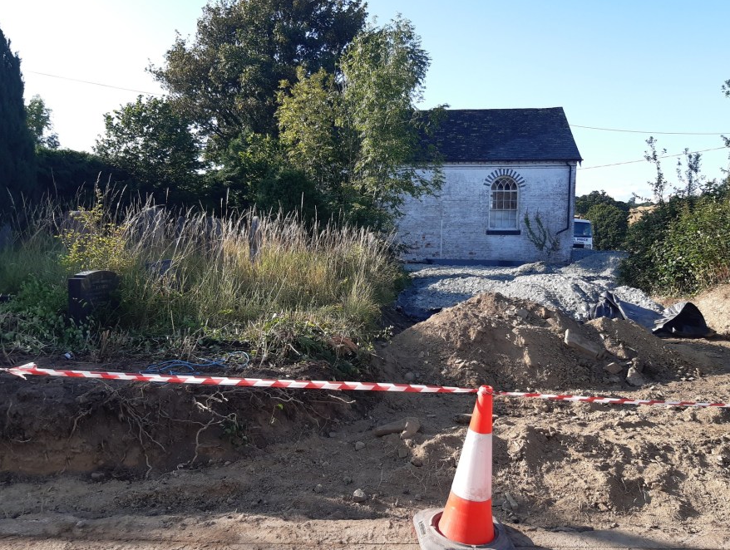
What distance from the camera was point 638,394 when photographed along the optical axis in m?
6.49

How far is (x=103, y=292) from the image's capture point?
19.8ft

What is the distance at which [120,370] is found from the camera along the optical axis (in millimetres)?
5047

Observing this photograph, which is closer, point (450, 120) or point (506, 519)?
point (506, 519)

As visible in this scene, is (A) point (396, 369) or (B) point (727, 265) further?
(B) point (727, 265)

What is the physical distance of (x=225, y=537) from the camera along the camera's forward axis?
3.51 m

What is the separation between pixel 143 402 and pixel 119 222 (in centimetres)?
960

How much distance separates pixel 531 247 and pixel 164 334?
1927 centimetres

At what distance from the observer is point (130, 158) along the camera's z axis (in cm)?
1695

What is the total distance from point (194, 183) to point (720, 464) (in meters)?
15.6

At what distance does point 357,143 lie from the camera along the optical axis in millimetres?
16479

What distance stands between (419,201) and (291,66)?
311 inches

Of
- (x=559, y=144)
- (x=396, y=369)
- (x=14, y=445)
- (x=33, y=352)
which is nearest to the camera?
(x=14, y=445)

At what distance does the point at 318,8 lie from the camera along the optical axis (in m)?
25.5

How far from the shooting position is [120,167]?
54.7ft

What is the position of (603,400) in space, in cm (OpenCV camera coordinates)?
(177, 93, 464)

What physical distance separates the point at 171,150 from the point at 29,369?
14.0 m

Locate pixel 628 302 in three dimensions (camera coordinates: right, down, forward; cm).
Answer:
(504, 52, 1199)

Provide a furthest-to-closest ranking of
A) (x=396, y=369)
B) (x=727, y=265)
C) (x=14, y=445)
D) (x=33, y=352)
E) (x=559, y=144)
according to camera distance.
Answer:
(x=559, y=144)
(x=727, y=265)
(x=396, y=369)
(x=33, y=352)
(x=14, y=445)

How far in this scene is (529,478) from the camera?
4.26 meters

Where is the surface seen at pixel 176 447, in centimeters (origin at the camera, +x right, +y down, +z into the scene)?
(-135, 124, 451)

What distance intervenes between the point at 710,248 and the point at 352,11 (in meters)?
18.5
